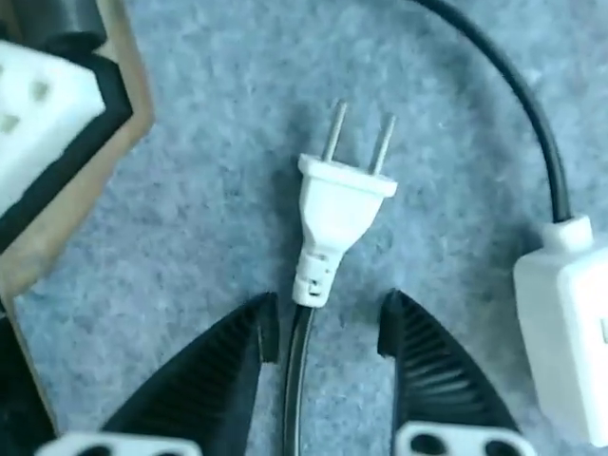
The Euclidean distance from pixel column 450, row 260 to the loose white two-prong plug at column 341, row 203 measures 0.04 m.
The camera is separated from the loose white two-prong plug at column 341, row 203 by 0.11 m.
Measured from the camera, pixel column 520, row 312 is 0.12 m away.
